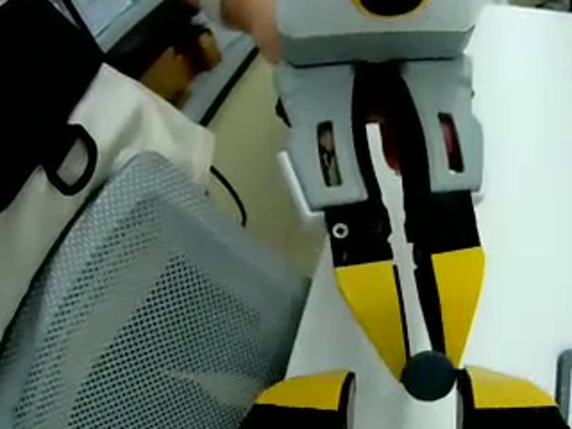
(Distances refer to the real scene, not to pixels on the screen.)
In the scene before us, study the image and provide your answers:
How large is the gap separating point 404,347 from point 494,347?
0.460ft

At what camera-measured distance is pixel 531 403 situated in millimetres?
70

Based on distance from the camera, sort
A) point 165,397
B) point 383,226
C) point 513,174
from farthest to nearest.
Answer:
point 513,174, point 165,397, point 383,226

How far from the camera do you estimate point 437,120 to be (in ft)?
0.446

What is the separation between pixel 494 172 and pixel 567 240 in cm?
9.0

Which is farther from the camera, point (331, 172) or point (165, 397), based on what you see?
point (165, 397)

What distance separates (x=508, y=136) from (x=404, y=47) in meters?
0.240

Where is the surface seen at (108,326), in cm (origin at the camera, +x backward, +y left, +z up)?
(-21.2, 11.5, -6.8)

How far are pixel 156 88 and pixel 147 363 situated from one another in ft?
4.938

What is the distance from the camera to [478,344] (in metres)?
0.221

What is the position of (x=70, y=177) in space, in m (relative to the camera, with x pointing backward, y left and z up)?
(-0.188, 0.123, 0.018)

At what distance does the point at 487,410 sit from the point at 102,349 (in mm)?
215

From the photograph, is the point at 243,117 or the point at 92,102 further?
the point at 243,117

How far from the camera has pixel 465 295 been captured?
0.122m

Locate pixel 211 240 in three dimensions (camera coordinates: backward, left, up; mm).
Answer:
(-251, 50, -17)

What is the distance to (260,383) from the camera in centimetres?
27.7

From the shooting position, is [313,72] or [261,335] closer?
[313,72]

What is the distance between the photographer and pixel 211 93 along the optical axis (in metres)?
1.694

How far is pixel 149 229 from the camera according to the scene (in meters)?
0.227

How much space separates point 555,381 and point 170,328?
256 mm

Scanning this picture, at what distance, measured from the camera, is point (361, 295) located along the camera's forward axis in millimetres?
127

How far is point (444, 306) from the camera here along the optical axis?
123 mm

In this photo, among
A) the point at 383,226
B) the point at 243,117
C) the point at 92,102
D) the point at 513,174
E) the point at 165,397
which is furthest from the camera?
the point at 243,117
